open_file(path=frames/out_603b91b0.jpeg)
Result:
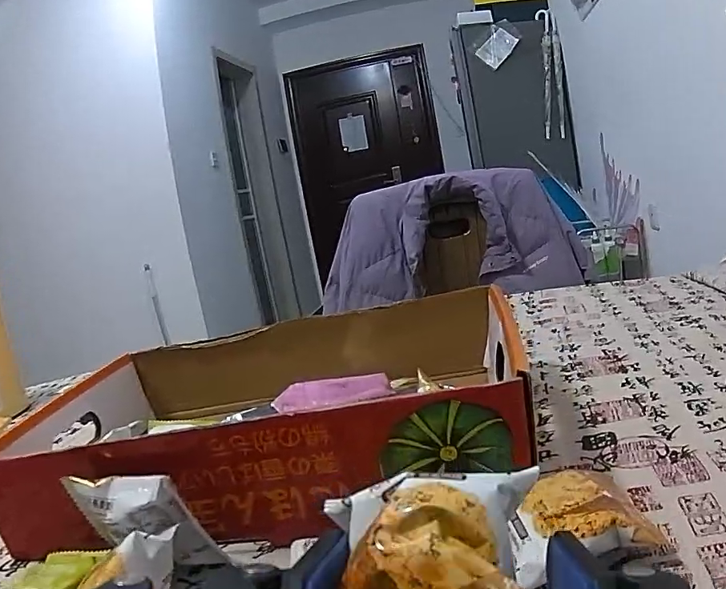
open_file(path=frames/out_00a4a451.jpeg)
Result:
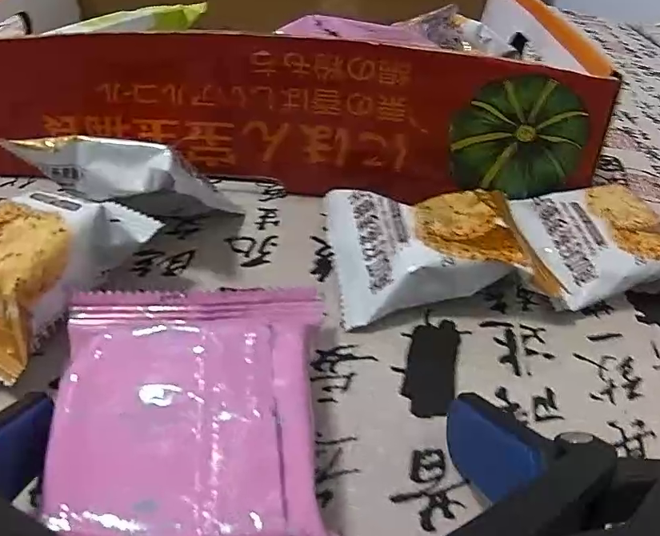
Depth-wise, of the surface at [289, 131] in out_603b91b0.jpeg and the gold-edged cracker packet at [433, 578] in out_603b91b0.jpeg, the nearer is the gold-edged cracker packet at [433, 578] in out_603b91b0.jpeg.
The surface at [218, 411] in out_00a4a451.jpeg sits 0.12 m from the camera.
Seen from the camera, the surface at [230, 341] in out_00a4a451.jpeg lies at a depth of 0.14 m.
